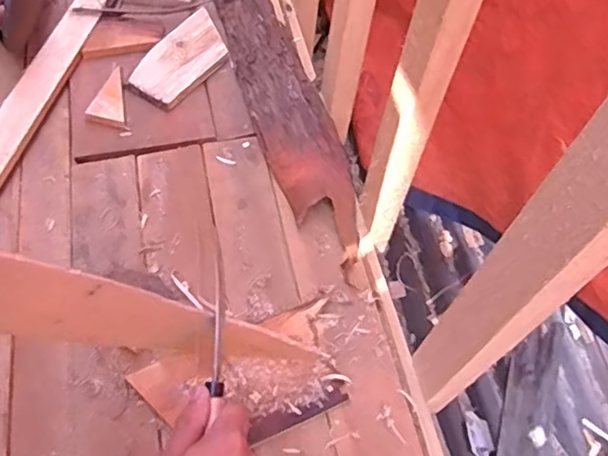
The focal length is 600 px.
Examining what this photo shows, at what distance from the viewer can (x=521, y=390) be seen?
108.6cm

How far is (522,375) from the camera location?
1.095m

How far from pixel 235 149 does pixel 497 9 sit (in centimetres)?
56.9

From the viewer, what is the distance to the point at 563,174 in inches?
14.22

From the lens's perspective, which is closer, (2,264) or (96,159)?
(2,264)

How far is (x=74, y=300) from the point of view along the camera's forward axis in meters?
0.365

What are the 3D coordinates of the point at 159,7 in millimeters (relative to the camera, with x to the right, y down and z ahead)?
(-229, -347, 908)

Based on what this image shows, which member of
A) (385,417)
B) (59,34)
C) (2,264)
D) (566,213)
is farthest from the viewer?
(59,34)

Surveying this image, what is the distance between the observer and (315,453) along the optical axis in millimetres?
644

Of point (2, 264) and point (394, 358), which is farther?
point (394, 358)

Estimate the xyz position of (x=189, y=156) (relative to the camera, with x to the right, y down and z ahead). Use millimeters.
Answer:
(-156, -97, 802)

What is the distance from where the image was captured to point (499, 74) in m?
1.139

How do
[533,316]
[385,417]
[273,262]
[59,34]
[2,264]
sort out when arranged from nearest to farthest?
[2,264], [533,316], [385,417], [273,262], [59,34]

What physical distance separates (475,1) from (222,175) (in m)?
0.432

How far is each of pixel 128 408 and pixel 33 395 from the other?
0.337 ft

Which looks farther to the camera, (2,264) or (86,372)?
(86,372)

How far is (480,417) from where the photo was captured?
1197 millimetres

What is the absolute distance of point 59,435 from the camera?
0.638 m

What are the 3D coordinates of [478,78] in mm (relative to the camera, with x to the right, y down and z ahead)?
(338, -295, 1175)

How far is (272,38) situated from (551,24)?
19.53 inches

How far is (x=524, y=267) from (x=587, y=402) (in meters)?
0.996

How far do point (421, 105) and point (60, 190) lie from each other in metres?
0.480

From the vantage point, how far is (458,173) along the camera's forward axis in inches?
52.20
